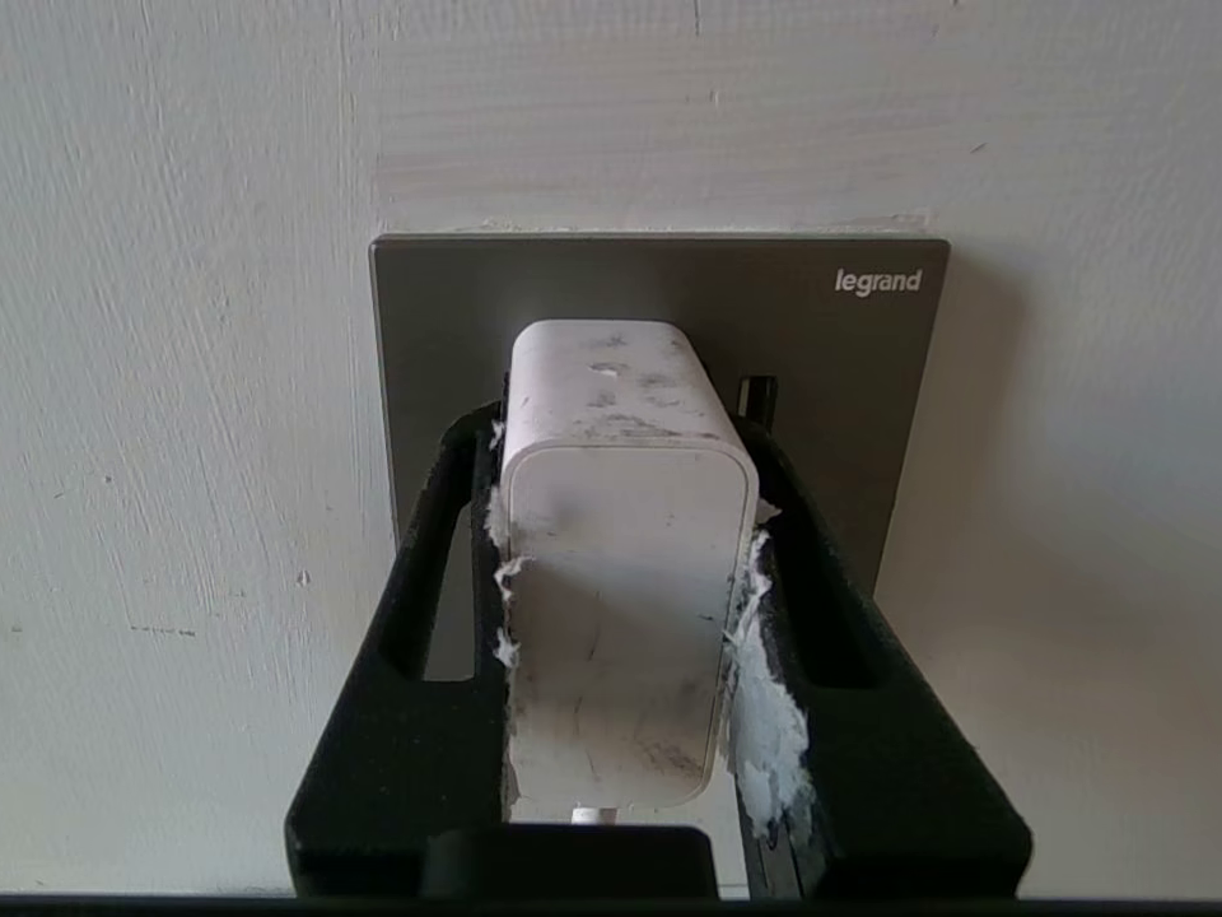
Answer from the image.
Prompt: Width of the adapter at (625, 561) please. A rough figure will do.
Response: Best guess: 0.03m.

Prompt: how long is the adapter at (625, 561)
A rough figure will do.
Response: 0.07m or so.

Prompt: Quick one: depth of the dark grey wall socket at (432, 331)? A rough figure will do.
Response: 0.13m.

